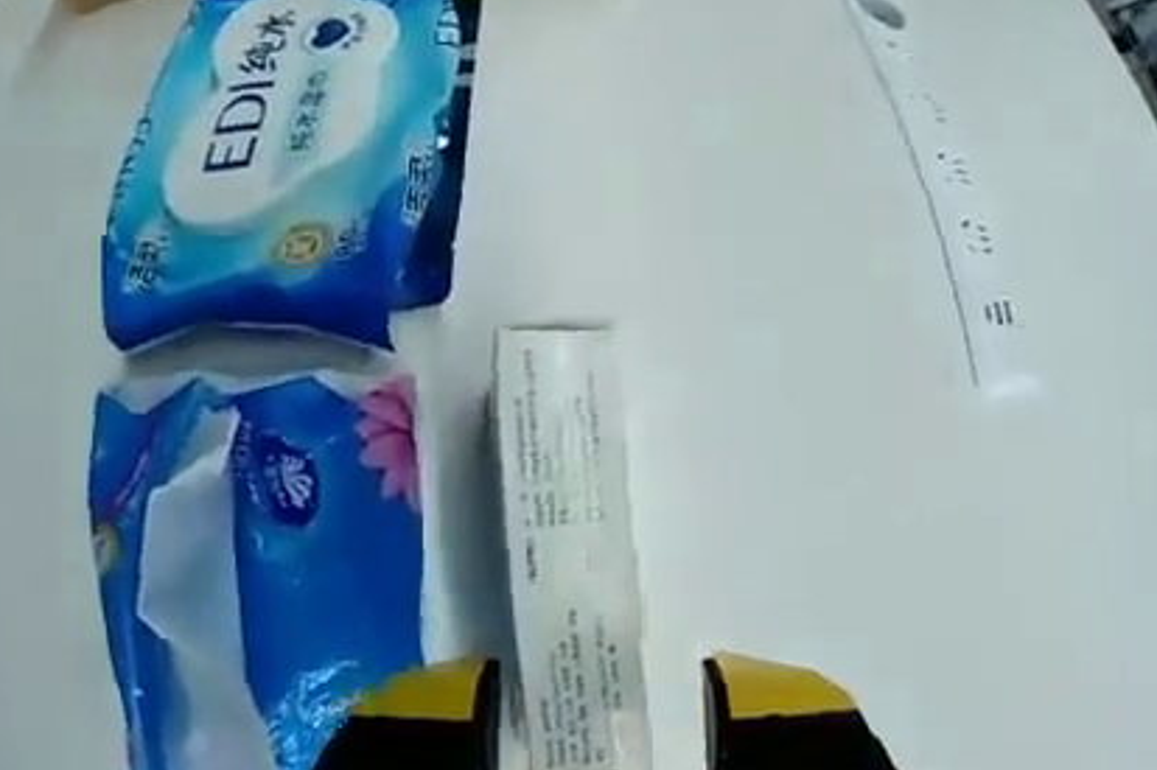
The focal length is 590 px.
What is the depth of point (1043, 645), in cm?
22.4
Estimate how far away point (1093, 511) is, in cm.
25.1
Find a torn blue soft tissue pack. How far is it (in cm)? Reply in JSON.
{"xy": [247, 583], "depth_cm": 10.3}
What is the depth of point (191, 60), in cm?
14.7
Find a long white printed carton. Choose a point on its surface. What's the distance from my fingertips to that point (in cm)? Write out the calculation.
Where the fingertips would meet: pixel (649, 644), depth ≈ 12.8 cm
Long white printed carton: pixel (564, 575), depth ≈ 11.9 cm
Ahead = object depth - fingertip depth = 11.9 - 12.8 = -0.9 cm
Right of the fingertips ≈ -1.9 cm
Down from the fingertips ≈ -2.0 cm
Distance = √(ahead² + right² + down²) = √((-0.9)² + (-1.9)² + (-2.0)²) = 2.9 cm
